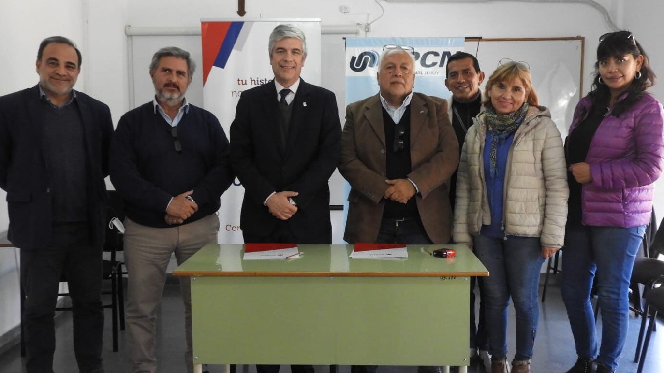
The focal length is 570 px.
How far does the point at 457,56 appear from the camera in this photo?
3228 millimetres

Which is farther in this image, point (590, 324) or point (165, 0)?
point (165, 0)

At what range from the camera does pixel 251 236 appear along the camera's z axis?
2.74 metres

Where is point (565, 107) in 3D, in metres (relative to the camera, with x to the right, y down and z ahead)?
(2.09, -0.70, 5.14)

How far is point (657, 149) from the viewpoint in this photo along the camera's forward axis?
2.50 meters

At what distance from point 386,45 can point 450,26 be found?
704 millimetres

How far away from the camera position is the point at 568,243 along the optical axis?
9.02 ft

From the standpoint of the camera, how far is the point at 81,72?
477cm

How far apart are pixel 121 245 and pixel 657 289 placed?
335 cm

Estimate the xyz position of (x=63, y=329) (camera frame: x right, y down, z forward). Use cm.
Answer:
(-185, 98, 386)

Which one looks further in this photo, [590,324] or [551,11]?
[551,11]

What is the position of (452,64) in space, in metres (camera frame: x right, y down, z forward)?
(0.68, -0.69, 3.23)

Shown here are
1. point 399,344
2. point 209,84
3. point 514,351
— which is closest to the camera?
point 399,344

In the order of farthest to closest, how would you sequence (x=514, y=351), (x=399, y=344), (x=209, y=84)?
(x=209, y=84) > (x=514, y=351) > (x=399, y=344)

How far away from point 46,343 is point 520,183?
2.33 meters

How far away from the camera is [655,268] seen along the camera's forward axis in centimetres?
346

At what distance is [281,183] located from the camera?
2.67 metres

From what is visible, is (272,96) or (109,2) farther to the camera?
(109,2)

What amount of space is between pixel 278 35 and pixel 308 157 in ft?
1.89

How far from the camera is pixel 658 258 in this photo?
4048 millimetres

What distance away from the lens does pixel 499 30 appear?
513 centimetres

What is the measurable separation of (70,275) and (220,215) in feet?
6.93

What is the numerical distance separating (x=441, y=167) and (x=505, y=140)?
31 centimetres
